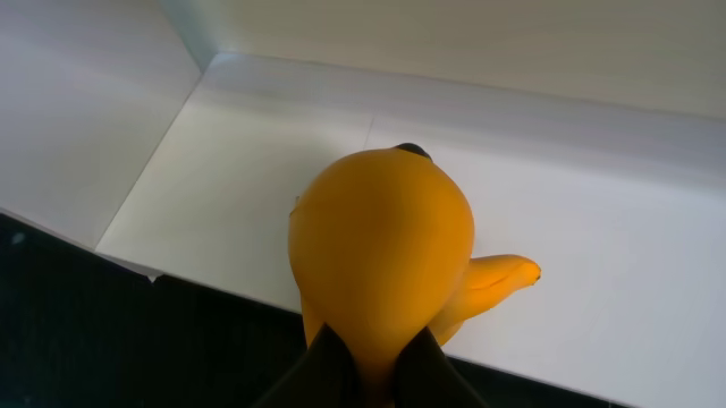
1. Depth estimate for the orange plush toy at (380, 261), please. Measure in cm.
Approximately 8.1 centimeters.
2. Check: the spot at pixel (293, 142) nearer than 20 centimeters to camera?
No.
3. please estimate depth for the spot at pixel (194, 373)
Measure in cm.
Approximately 29.5 centimeters.
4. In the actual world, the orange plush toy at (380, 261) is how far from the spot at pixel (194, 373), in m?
Approximately 0.282 meters.
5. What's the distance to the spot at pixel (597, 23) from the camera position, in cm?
Approximately 22.1 centimeters.
